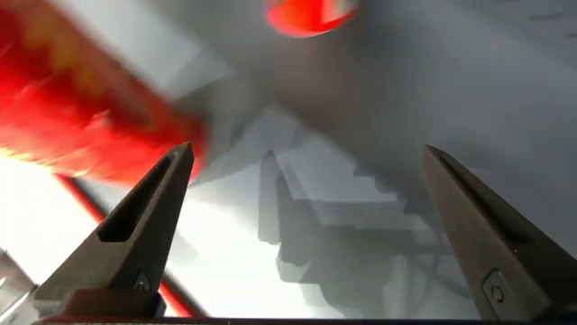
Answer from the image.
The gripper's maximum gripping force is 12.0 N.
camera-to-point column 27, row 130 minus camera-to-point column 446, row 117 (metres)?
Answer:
-0.117 m
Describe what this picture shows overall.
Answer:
Two dark gripper fingers reach in from the lower left and lower right over a pale grey and white surface. A blurry, shiny red object with some yellow on it is at the upper left, and part of another red item shows at the top. Soft grey shadows fall across the surface between the fingers.
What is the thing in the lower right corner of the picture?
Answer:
It is a dark finger of the gripper.
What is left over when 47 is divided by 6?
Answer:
5
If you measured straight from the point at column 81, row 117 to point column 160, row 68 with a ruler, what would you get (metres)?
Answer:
0.161 m
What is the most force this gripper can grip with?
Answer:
12.0 N
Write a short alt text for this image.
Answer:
Wrist-camera view of an open gripper above a pale surface with blurry red objects nearby.
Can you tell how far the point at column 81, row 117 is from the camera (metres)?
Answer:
0.106 m
